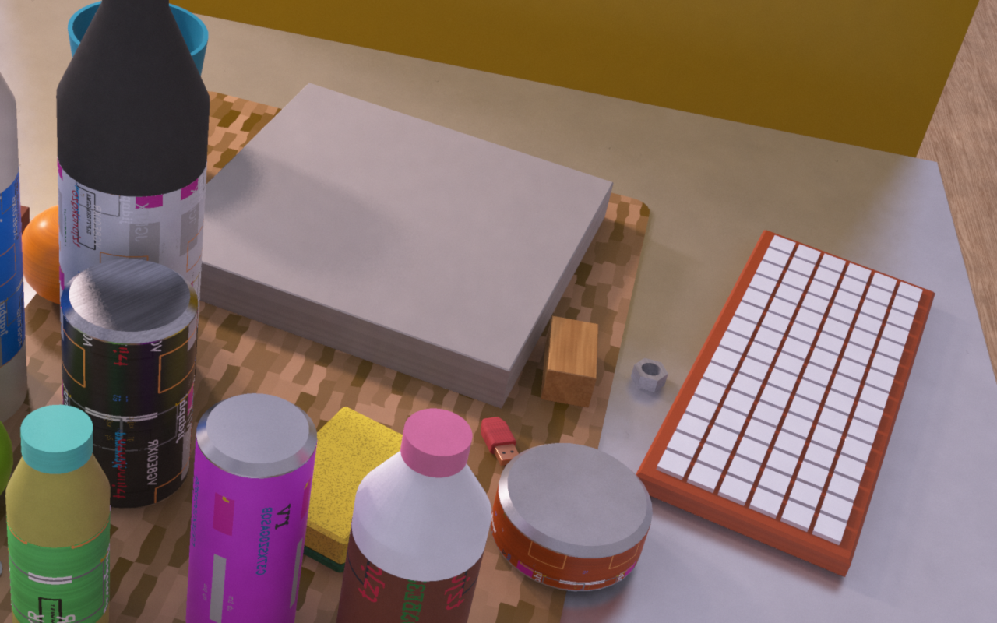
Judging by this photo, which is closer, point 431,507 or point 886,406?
point 431,507

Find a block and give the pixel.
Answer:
(570, 362)

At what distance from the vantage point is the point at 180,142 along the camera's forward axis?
0.73m

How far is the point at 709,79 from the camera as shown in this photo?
51.39 inches

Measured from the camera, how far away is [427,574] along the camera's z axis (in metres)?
0.65

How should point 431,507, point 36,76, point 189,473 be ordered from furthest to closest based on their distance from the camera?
point 36,76, point 189,473, point 431,507

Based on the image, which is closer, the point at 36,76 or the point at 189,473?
the point at 189,473

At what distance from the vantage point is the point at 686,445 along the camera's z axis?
864 millimetres

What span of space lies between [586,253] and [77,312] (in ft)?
1.39

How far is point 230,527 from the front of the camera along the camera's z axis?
0.65 meters

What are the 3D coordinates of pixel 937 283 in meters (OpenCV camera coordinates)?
(0.325, -0.021, 1.080)

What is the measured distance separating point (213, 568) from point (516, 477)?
0.19m

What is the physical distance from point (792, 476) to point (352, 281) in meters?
0.29

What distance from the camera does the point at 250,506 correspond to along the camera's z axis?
63.7 cm

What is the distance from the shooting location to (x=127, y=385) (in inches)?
28.09

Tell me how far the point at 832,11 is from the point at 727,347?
1.441 ft

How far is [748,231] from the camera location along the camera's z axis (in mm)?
1092

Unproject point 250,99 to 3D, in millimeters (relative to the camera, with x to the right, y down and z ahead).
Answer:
(-190, -163, 1120)

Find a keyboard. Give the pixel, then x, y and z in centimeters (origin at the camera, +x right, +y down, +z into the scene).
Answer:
(792, 402), at (18.4, 5.7, 91.3)
